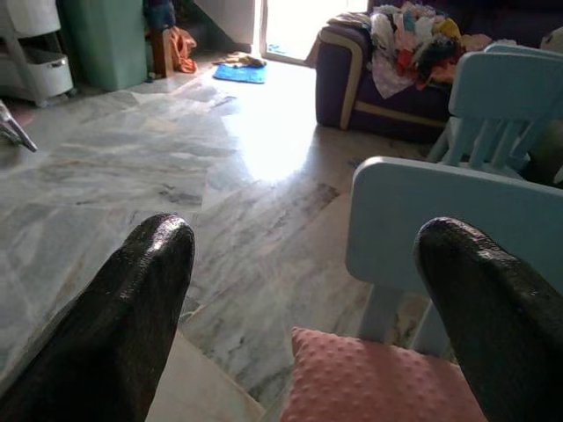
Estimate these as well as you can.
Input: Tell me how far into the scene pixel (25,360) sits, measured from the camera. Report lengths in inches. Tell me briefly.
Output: 2.3in from the camera.
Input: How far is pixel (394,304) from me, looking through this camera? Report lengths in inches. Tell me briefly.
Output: About 21.9in from the camera.
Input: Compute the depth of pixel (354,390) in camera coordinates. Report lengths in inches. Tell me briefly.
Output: Depth: 19.8in.
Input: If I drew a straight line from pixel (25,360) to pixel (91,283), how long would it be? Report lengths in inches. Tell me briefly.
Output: ~0.6in
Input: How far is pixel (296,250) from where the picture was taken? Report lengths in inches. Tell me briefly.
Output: Somewhere near 48.6in.
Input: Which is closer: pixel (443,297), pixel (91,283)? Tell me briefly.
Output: Pixel (91,283) is nearer the lens.
